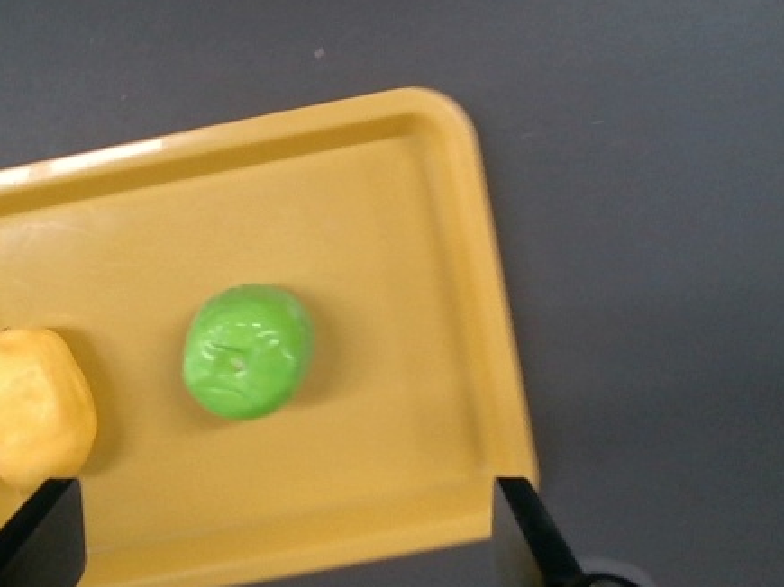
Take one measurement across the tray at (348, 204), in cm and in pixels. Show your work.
True size ≈ 25.8 cm
Edge pixels: (178, 134), (265, 578)
Size in pixels = √((265 - 178)² + (578 - 134)²) = 452 px
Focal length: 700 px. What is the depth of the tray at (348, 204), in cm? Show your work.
Distance = focal length × true size / size in pixels = 700 × 25.8 / 452 = 40.0 cm
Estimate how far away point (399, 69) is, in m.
0.412
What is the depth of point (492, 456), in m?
0.412
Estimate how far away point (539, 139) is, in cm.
41.5
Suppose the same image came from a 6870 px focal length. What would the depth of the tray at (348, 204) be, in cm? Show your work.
Distance = focal length × true size / size in pixels = 6870 × 25.8 / 452 = 392.1 cm
